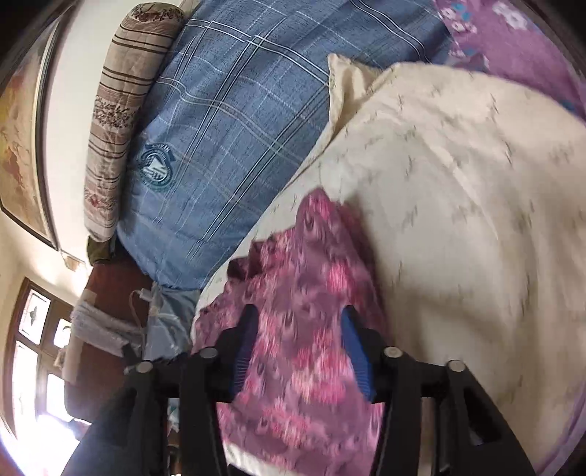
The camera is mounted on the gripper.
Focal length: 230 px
> How much distance separates the camera from pixel 266,201, in m? Round it. Digits only.
0.47
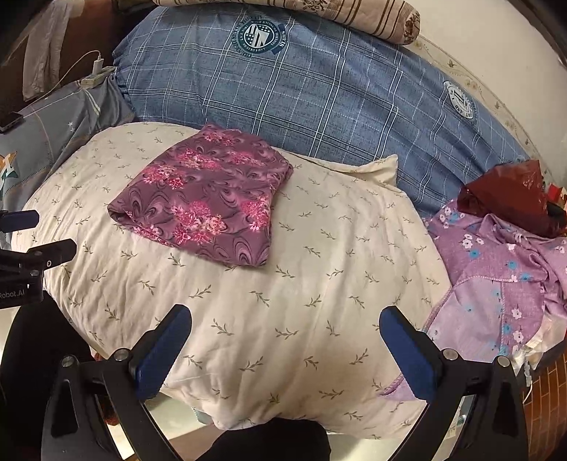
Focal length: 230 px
> How much distance separates the camera from pixel 377,219, in m? Round it. Digits only.
0.42
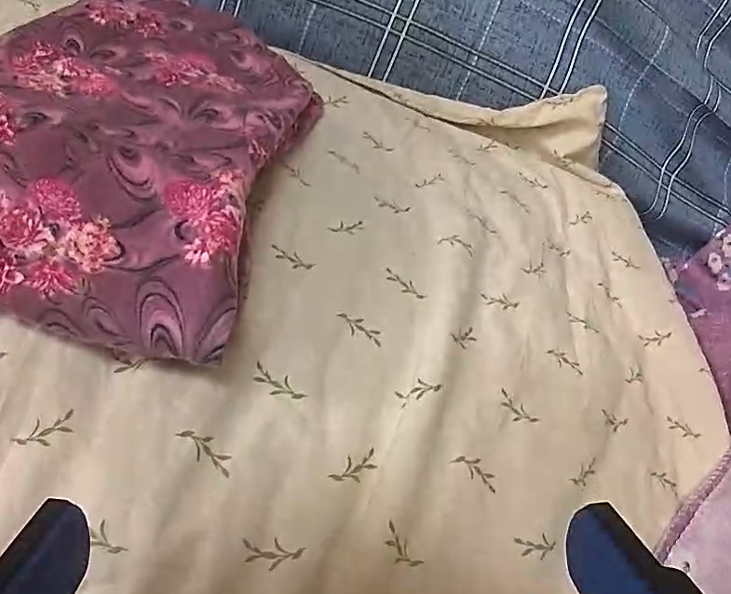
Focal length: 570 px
> How much distance separates the camera from pixel 310,465, in m? Round it. Digits only.
0.24
